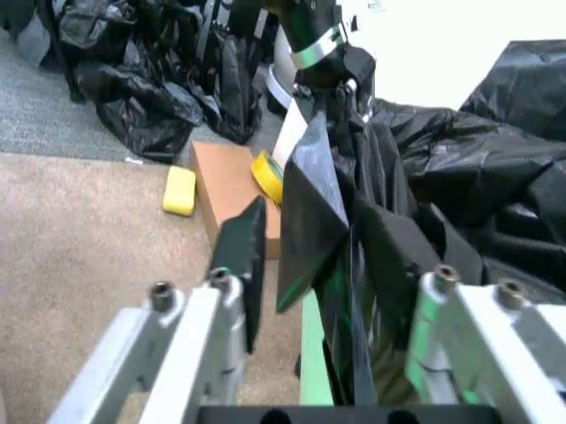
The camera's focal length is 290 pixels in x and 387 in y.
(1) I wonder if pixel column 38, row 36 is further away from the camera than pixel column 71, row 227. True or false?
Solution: true
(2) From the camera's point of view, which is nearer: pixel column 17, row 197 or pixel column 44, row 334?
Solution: pixel column 44, row 334
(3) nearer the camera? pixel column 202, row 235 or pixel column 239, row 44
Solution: pixel column 202, row 235
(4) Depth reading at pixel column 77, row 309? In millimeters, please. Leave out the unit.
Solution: 460
